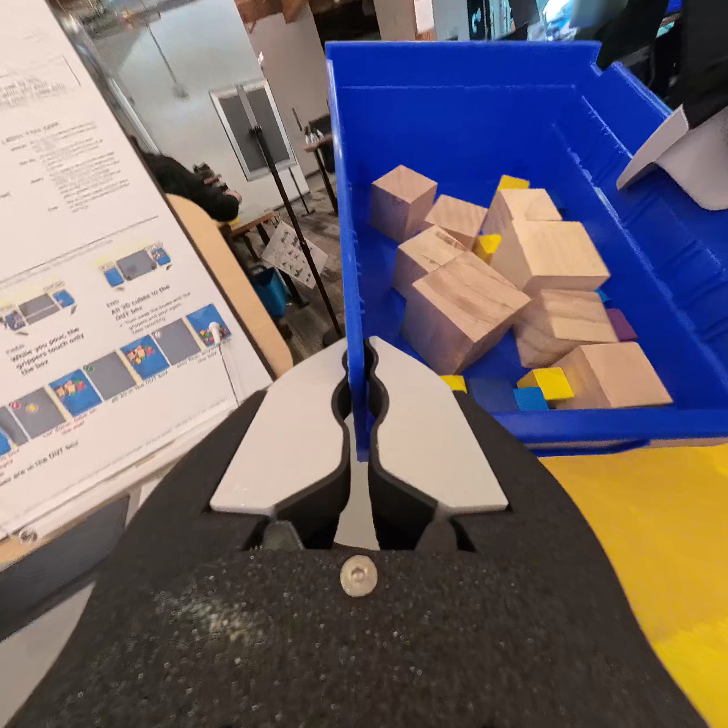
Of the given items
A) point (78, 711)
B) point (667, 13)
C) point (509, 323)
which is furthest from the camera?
point (667, 13)

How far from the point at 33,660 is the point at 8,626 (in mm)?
81

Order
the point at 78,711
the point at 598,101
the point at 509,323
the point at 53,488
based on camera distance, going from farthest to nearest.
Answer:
the point at 53,488, the point at 598,101, the point at 509,323, the point at 78,711

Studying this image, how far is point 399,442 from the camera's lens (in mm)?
78

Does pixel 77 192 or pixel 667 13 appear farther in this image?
pixel 667 13

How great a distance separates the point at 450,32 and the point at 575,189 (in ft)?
22.93

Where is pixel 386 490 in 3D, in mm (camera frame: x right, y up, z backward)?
(5, -29, -69)

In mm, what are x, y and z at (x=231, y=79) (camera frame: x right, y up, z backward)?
(-2140, 4596, -4933)

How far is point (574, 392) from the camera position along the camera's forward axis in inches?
7.22

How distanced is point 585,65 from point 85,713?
0.41m

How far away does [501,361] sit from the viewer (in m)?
0.21

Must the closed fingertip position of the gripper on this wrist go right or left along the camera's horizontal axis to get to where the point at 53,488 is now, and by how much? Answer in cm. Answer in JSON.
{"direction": "left", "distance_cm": 27.7}

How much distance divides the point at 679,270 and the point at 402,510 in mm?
232

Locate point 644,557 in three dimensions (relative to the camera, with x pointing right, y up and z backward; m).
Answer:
(0.206, -0.142, -0.224)

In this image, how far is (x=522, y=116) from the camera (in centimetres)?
27.2

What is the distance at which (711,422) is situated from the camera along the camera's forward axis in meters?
0.14

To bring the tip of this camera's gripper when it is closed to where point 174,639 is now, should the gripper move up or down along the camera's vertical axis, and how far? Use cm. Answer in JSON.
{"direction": "down", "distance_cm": 4.8}

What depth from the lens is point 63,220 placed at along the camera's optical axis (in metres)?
0.28

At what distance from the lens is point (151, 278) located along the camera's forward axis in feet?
0.96

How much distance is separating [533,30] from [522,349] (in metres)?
4.04

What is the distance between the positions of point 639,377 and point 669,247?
3.51 inches

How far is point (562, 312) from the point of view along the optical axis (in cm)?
19.2

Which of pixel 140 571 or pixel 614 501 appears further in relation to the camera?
pixel 614 501

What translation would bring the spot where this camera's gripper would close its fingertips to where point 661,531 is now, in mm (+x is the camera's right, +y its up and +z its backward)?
(228, -137, -89)

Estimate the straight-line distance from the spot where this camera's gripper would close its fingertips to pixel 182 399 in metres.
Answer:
0.24

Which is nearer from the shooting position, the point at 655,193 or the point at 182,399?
the point at 655,193

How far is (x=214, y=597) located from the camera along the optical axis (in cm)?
4.7
